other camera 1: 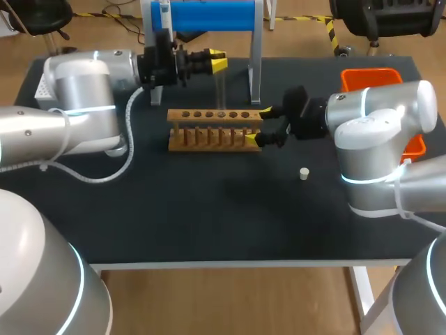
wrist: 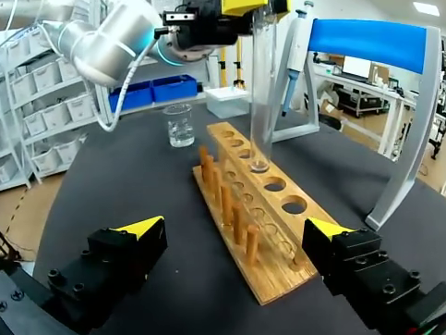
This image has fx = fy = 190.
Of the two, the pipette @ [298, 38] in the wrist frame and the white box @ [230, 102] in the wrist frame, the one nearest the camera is the pipette.
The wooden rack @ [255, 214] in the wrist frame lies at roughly 23 centimeters from the camera.
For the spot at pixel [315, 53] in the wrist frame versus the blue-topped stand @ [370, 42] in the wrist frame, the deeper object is the spot at pixel [315, 53] in the wrist frame.
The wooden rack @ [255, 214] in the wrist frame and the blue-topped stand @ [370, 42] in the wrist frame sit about 29 centimeters from each other.
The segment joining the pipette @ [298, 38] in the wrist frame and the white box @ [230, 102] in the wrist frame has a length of 30 centimeters.
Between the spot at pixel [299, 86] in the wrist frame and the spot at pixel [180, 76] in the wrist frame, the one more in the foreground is the spot at pixel [180, 76] in the wrist frame.
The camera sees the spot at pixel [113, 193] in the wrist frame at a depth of 30 centimeters.
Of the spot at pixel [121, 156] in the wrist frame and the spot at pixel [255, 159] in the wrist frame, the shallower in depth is the spot at pixel [255, 159] in the wrist frame.
